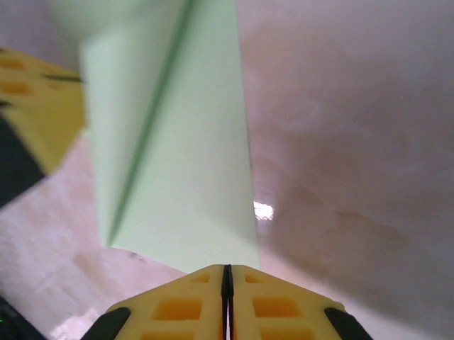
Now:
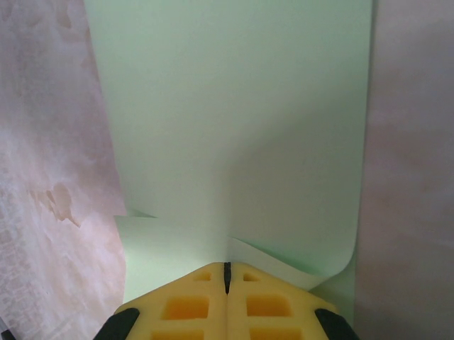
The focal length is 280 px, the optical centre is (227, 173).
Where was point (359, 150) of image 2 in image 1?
out of view
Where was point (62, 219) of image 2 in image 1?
hidden
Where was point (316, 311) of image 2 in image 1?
on the gripper
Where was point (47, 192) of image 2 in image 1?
hidden
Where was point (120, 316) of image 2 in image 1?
on the gripper
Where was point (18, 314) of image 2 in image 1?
out of view
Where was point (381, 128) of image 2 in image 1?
out of view
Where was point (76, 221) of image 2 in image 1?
hidden
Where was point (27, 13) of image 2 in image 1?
out of view
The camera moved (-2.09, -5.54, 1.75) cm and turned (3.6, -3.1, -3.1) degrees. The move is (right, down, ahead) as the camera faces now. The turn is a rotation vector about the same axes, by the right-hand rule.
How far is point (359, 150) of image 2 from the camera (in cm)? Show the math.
Same point in image 1: out of view, so can't triangulate
Estimated depth ~ 6.1 cm
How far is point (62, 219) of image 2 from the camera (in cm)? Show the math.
Same point in image 1: hidden, so can't triangulate
Estimated depth ~ 18.6 cm
